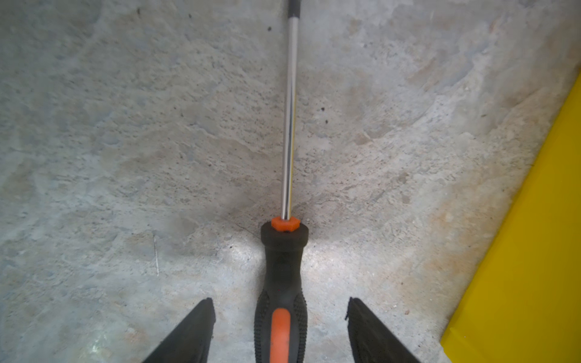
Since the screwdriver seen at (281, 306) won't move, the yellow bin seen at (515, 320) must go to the left in the image to meet it.
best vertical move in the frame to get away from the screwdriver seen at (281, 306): up
